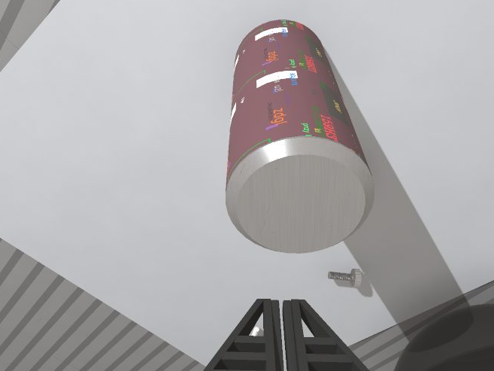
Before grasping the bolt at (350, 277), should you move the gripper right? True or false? true
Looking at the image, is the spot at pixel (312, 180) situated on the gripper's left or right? Right!
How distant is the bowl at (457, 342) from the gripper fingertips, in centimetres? 27.0cm in a straight line.
